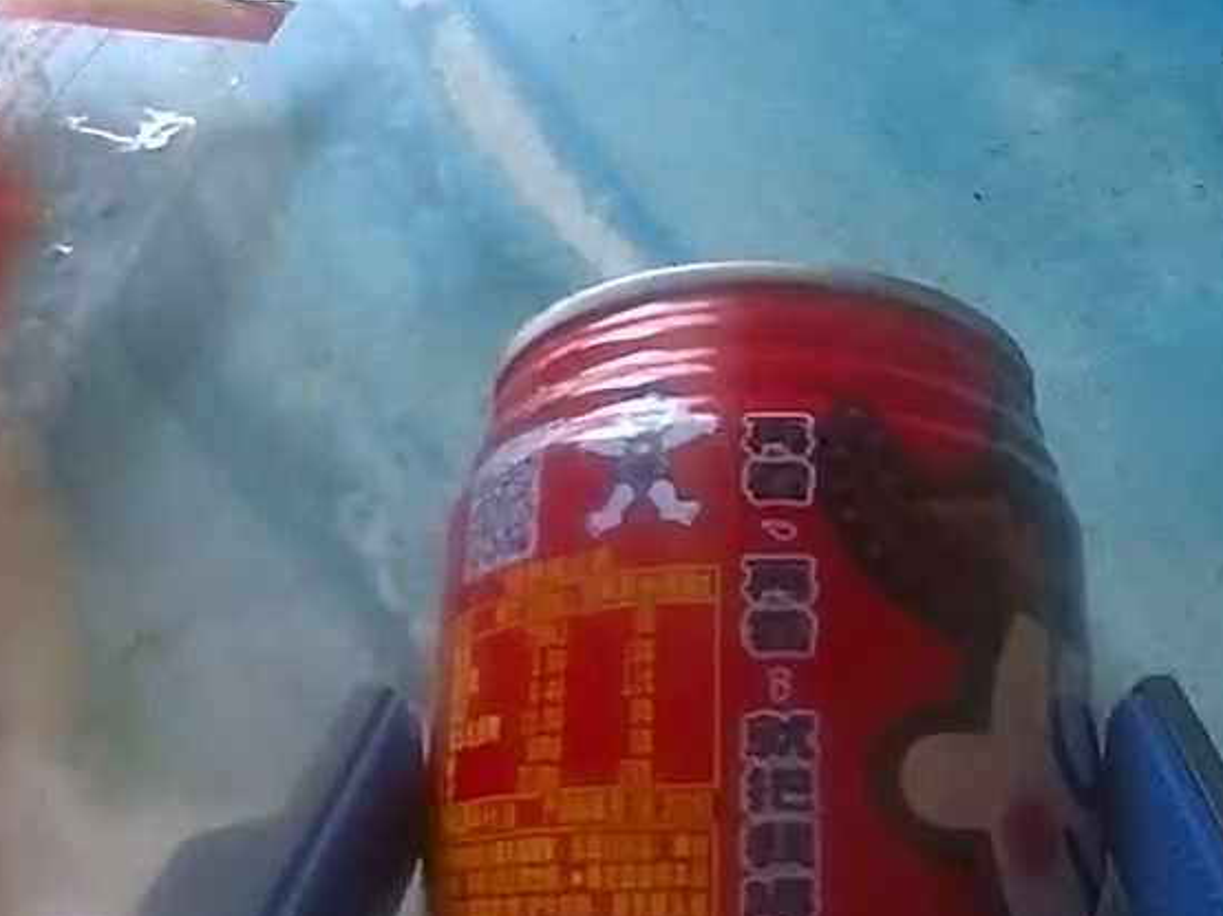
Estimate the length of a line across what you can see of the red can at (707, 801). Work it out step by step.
Physical span ~ 5.5 cm
Edges: (433, 801), (1091, 801)
Apparent span = 1091 - 433 = 658 px
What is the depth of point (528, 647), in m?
0.11
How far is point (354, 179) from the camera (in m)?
0.22
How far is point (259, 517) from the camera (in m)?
0.19
